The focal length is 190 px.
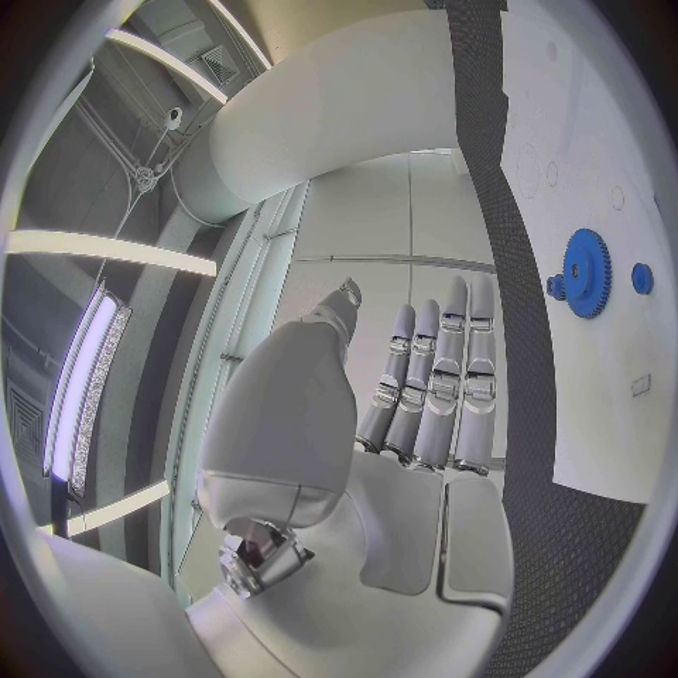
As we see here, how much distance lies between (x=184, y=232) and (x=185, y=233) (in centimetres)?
2.0

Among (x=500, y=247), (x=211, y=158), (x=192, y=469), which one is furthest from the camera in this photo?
(x=192, y=469)

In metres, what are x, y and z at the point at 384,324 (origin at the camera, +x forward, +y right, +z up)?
(1.069, 0.238, 0.076)

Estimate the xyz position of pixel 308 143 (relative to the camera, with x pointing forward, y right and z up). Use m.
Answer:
(0.905, -0.200, 0.933)

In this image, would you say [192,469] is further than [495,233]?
Yes

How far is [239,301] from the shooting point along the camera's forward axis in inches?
77.19

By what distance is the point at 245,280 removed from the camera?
1990 millimetres

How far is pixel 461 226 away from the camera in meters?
1.00

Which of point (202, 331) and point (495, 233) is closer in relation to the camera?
point (495, 233)

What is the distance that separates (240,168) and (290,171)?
42.3 cm

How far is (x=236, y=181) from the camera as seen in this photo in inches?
48.67

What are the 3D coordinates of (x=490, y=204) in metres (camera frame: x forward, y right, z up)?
(0.238, 0.251, 0.185)

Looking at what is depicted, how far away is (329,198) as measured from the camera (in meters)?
1.47

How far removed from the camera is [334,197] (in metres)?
1.46

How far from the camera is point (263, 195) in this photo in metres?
1.36

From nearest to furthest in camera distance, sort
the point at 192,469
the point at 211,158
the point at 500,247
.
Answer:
1. the point at 500,247
2. the point at 211,158
3. the point at 192,469

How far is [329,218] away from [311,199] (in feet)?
1.11

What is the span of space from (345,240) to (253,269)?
1309 mm

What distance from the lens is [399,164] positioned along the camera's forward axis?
1276mm

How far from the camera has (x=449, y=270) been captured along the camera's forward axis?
0.98m

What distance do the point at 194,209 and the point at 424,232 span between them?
80.04 inches

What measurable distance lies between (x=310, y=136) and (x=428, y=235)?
856 millimetres

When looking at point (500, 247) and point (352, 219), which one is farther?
point (352, 219)
